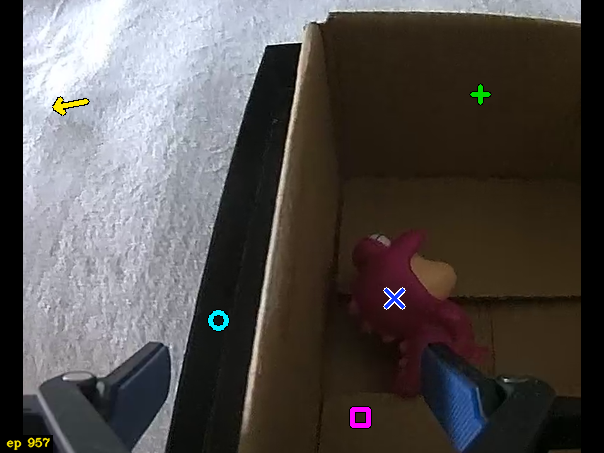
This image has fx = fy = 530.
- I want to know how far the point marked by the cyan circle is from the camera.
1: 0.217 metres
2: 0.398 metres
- 1: 0.217 metres
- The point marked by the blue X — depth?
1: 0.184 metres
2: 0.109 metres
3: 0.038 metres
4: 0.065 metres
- 1: 0.184 metres
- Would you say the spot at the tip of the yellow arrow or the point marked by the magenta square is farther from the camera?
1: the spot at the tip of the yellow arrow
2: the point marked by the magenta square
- 1: the spot at the tip of the yellow arrow
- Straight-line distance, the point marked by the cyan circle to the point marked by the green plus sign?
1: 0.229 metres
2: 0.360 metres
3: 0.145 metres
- 3: 0.145 metres
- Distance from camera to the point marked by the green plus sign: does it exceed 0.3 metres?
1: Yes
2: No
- 2: No
